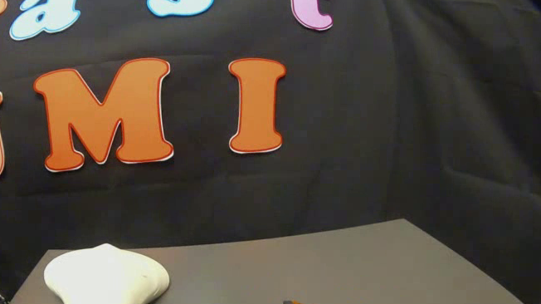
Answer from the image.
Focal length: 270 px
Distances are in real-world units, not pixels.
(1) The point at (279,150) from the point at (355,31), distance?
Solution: approx. 647 millimetres
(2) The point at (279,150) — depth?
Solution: approx. 906 millimetres
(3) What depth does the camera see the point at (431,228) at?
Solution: approx. 984 millimetres
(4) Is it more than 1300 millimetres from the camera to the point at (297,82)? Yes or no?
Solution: no
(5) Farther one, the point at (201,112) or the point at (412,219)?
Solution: the point at (412,219)
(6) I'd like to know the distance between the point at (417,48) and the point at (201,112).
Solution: approx. 956 millimetres
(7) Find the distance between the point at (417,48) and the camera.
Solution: approx. 967 millimetres
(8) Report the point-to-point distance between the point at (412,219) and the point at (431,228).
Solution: approx. 107 millimetres
